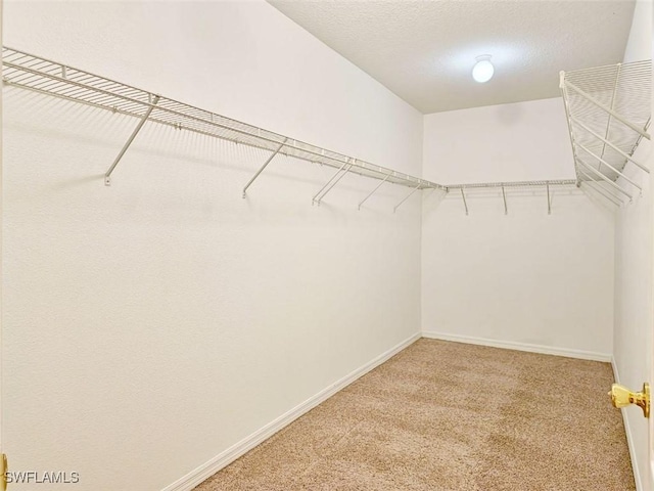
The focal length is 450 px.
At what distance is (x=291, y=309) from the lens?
272 cm

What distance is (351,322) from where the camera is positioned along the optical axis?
3.40 m

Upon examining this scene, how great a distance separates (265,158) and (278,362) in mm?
1167

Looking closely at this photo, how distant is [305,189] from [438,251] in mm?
2344

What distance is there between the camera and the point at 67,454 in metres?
1.56

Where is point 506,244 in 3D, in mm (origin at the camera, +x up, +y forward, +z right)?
(5, 4410, 1753)

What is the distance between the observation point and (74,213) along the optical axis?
1568 millimetres

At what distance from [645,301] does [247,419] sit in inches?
76.5

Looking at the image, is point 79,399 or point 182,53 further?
point 182,53

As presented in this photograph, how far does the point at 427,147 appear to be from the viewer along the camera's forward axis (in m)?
4.73

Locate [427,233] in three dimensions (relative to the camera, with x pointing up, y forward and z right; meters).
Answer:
(0.12, 4.78, 1.07)

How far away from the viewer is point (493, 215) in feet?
14.7

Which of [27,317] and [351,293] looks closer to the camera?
[27,317]

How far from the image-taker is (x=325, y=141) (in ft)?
9.95

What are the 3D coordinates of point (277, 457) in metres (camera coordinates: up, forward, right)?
(-1.08, 2.30, -0.25)

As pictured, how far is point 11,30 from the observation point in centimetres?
140

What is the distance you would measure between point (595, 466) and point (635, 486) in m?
0.19

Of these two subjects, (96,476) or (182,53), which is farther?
(182,53)

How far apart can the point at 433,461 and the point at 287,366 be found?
955 mm

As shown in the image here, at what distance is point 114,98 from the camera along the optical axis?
163 cm

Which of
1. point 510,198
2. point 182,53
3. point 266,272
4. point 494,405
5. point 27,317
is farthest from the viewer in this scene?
point 510,198

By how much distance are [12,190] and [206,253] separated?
0.85 meters

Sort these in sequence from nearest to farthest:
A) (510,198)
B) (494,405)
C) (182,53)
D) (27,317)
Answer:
1. (27,317)
2. (182,53)
3. (494,405)
4. (510,198)
